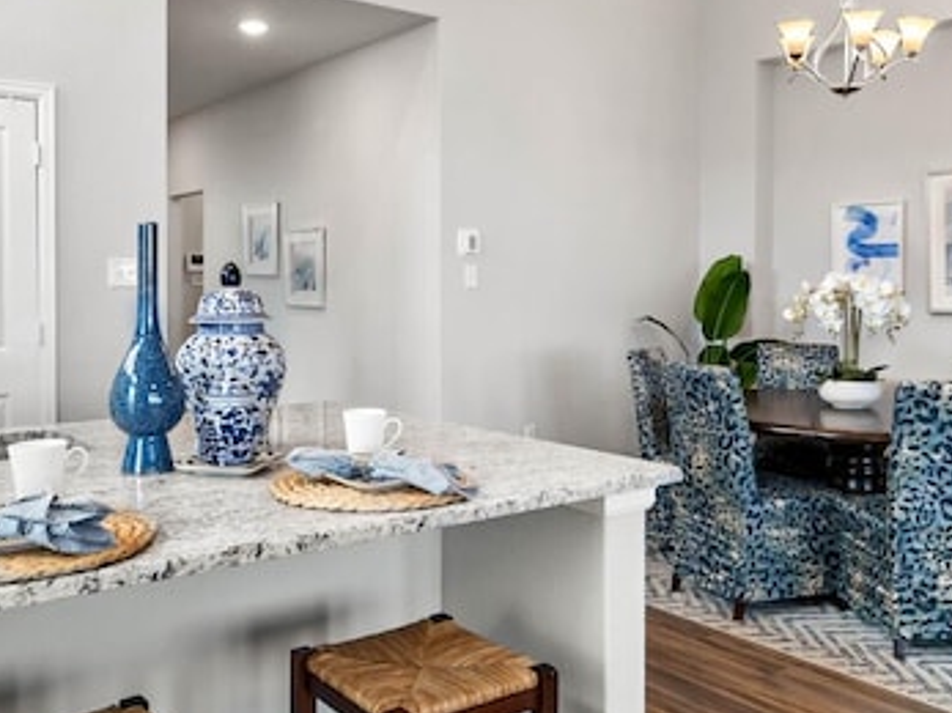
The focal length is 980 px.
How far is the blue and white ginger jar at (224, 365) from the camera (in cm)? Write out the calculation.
Opposite edges: (226, 262), (264, 465)
Real span ≈ 37.4 cm
Span in pixels = √((264 - 226)² + (465 - 262)²) = 207 px
Depth = focal length × real span / span in pixels = 980 × 37.4 / 207 = 177.1 cm
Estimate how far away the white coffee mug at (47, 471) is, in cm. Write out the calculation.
Opposite edges: (7, 457), (88, 457)
Real span ≈ 12.2 cm
Span in pixels = 88 - 7 = 81 px
Depth = focal length × real span / span in pixels = 980 × 12.2 / 81 = 147.6 cm
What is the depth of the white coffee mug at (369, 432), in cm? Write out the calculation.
Opposite edges: (343, 428), (403, 428)
Real span ≈ 11.1 cm
Span in pixels = 403 - 343 = 60 px
Depth = focal length × real span / span in pixels = 980 × 11.1 / 60 = 181.3 cm
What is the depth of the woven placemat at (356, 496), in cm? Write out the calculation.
Opposite edges: (271, 477), (458, 504)
Real span ≈ 30.4 cm
Span in pixels = √((458 - 271)² + (504 - 477)²) = 189 px
Depth = focal length × real span / span in pixels = 980 × 30.4 / 189 = 157.6 cm
